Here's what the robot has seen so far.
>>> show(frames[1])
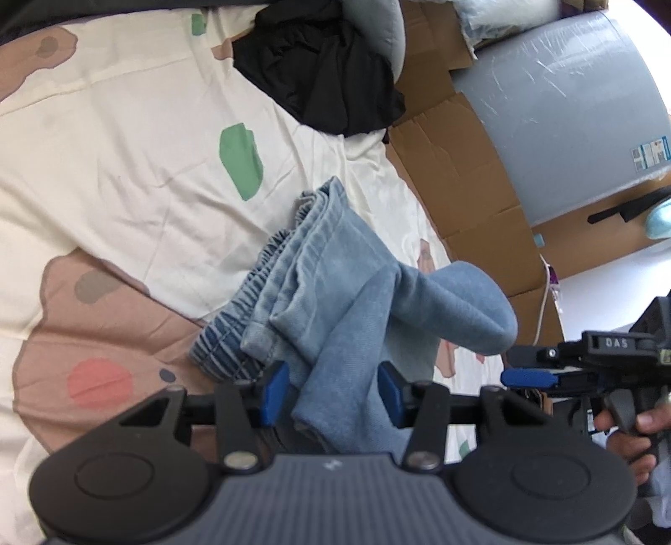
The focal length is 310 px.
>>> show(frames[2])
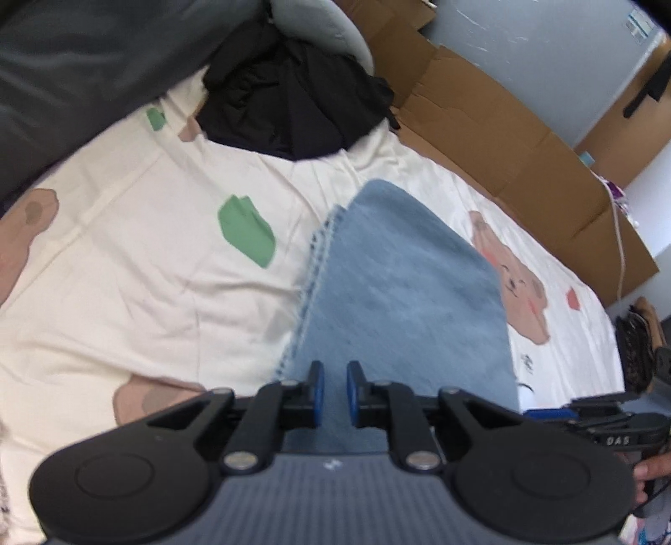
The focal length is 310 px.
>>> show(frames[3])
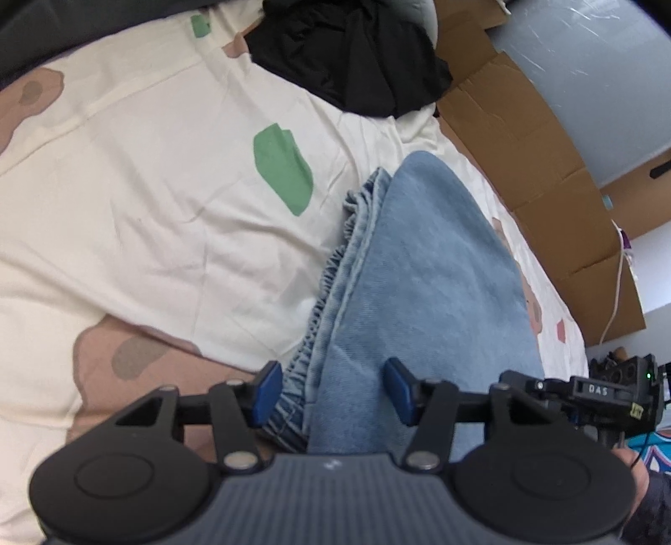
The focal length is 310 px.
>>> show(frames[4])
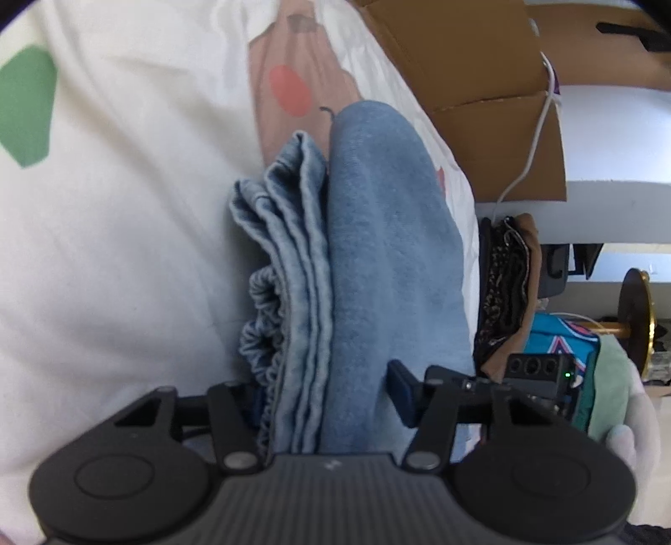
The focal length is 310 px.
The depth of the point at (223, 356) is 128 mm.
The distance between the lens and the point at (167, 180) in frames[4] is 105 mm.
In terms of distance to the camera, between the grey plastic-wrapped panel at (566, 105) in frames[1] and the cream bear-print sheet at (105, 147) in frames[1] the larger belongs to the grey plastic-wrapped panel.
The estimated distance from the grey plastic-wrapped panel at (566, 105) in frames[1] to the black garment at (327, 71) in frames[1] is 583 mm.
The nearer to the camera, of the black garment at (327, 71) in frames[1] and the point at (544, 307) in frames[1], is the black garment at (327, 71) in frames[1].
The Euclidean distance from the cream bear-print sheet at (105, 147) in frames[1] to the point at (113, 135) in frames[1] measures 14 mm.
